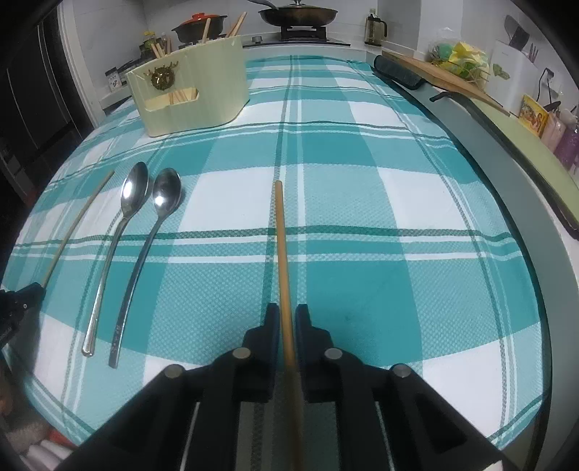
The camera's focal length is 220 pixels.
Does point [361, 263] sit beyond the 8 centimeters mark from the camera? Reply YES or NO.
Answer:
YES.
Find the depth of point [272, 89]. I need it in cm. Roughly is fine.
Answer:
33
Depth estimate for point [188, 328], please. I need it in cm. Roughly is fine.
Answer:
13
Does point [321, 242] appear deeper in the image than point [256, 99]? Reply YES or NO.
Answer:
NO.
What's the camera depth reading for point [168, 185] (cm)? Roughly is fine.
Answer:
17
